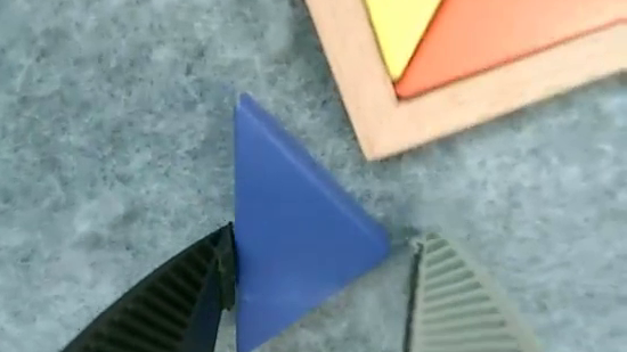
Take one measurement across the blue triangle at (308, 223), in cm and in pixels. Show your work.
Actual span ≈ 3.3 cm
Endpoints: (234, 225), (379, 222)
Span in the image = √((379 - 234)² + (225 - 222)²) = 145 px
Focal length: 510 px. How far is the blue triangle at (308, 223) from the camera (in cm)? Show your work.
Depth = focal length × actual span / span in the image = 510 × 3.3 / 145 = 11.6 cm
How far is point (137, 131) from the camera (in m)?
0.113
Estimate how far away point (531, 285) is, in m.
0.127
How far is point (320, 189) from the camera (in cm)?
11.0
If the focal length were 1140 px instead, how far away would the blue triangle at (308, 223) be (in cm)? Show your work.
Depth = focal length × actual span / span in the image = 1140 × 3.3 / 145 = 25.9 cm
